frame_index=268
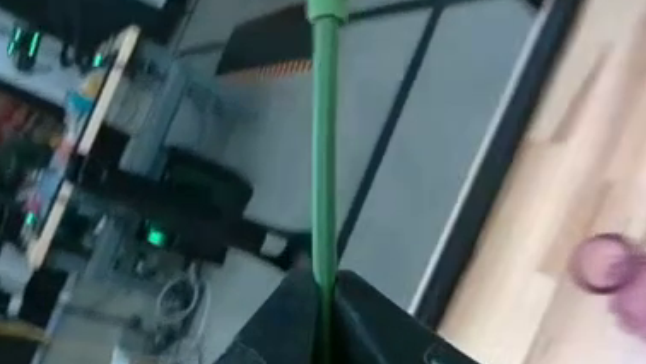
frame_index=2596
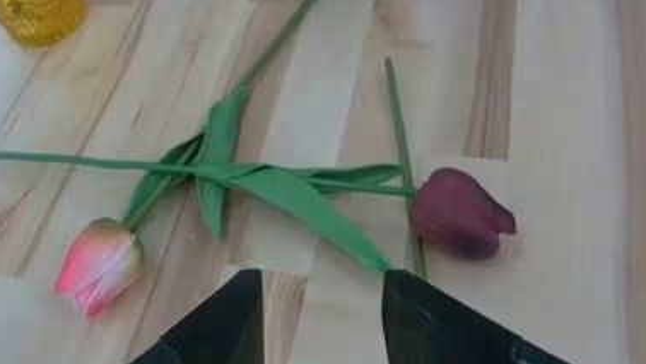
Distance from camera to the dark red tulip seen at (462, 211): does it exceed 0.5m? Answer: no
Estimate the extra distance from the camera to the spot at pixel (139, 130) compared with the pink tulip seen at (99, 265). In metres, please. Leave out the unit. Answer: 0.08
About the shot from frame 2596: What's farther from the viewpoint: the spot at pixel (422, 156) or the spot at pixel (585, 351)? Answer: spot at pixel (422, 156)
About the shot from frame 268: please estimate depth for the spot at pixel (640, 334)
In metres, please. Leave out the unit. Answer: 0.38
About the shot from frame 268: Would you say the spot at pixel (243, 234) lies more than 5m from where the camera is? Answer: no
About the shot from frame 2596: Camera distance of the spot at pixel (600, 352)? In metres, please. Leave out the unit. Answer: 0.24
